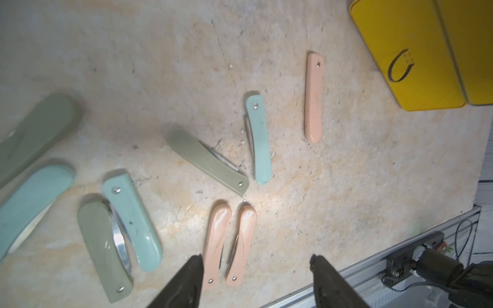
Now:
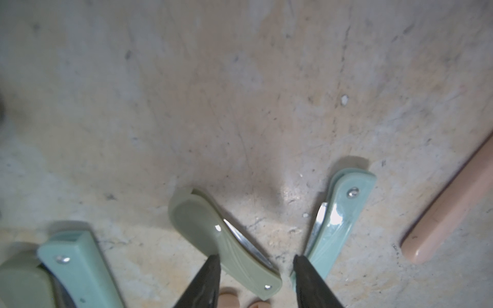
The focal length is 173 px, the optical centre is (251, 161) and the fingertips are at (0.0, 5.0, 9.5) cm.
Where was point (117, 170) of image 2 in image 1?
[136, 129]
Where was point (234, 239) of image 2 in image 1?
[208, 153]
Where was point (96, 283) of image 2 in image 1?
[137, 205]
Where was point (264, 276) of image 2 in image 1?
[236, 175]
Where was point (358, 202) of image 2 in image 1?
[260, 110]
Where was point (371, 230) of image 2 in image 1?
[283, 132]
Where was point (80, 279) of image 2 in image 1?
[128, 203]
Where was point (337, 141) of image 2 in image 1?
[237, 85]
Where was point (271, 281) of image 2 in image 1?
[241, 178]
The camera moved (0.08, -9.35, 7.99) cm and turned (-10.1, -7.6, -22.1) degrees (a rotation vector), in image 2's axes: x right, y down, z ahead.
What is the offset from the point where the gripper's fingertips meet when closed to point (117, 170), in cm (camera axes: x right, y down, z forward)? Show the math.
Match in image 1: (136, 129)
Lens distortion: small
With the camera's turn undone = (136, 129) rotated by (10.1, 7.6, 22.1) degrees = (185, 63)
Disparity in y = 63 − 170 = -107 px
Pixels from centre = 63 − 161 = -98 px
Depth = (focal length × move down − pixels from centre × move ahead) / disparity = (173 × (-9.35) − (-98) × 7.99) / (-107) = (-1617.55 − (-783.02)) / (-107) = -834.53 / (-107) = 7.8 cm
Right of the camera = (x − centre x) × depth / focal length = (117 − 251) × 7.8 / 173 = -6.0 cm
Down from the camera = (y − centre y) × depth / focal length = (170 − 161) × 7.8 / 173 = 0.4 cm
From the fingertips = (right, down, depth) − fingertips = (-6.0, 0.4, 7.8) − (0.0, 5.0, 9.5) = (-6.0, -4.6, -1.7) cm
Is that point where the fingertips would close? no
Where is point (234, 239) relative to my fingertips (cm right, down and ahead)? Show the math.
Match in image 1: (208, 153)
Lens distortion: small
With the camera's turn undone = (208, 153) rotated by (10.1, 7.6, 22.1) degrees = (242, 112)
Disparity in y = 112 − 239 = -127 px
Pixels from centre = 112 − 161 = -49 px
Depth = (focal length × move down − pixels from centre × move ahead) / disparity = (173 × (-9.35) − (-49) × 7.99) / (-127) = (-1617.55 − (-391.51)) / (-127) = -1226.04 / (-127) = 9.7 cm
Right of the camera ≈ -1.0 cm
Down from the camera ≈ 4.1 cm
From the fingertips = (right, down, depth) − fingertips = (-1.0, 4.1, 9.7) − (0.0, 5.0, 9.5) = (-1.0, -0.9, 0.2) cm
Is that point where the fingertips would close? maybe
